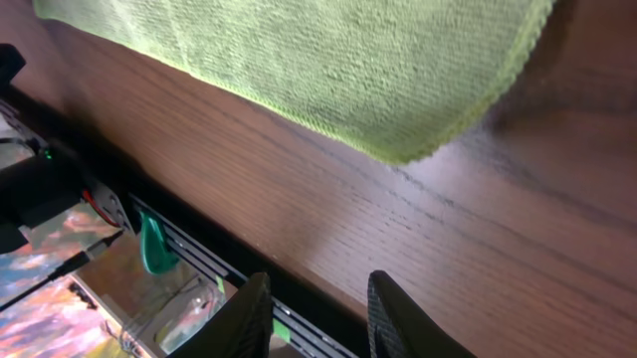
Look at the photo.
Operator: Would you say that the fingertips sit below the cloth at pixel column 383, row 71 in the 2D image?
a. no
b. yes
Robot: b
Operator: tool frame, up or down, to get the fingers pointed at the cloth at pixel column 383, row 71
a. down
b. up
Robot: b
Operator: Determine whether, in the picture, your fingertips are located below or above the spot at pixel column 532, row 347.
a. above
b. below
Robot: a
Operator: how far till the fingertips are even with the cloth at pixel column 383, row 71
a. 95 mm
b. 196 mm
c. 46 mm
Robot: c
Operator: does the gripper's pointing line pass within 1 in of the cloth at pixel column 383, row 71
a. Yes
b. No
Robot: b
